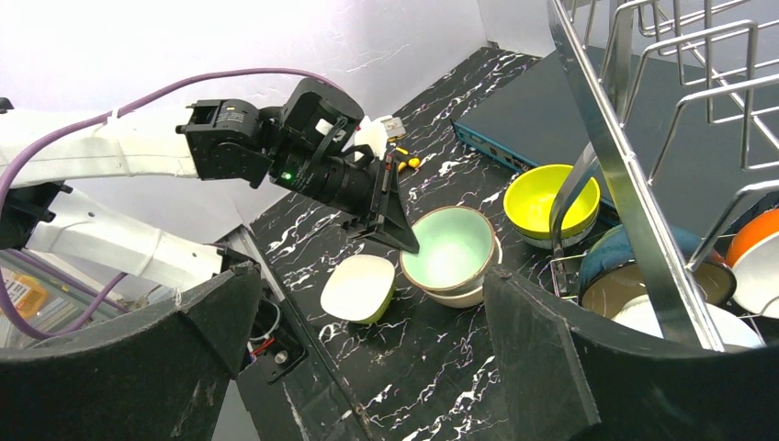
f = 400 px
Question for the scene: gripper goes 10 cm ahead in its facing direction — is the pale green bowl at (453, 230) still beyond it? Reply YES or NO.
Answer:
YES
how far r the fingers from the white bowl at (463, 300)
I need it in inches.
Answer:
Looks like 13.9 in.
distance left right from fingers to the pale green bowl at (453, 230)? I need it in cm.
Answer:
Something like 9.4 cm to the right.
